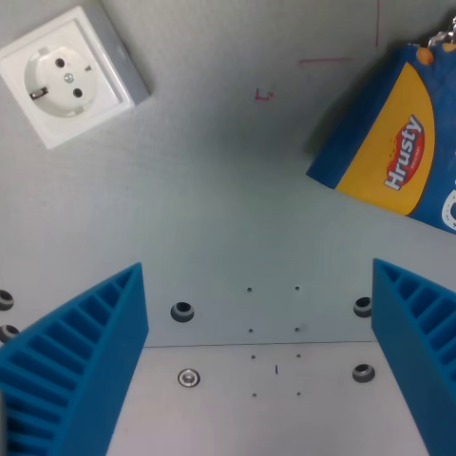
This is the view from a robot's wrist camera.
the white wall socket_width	7.1 cm
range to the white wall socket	34.3 cm
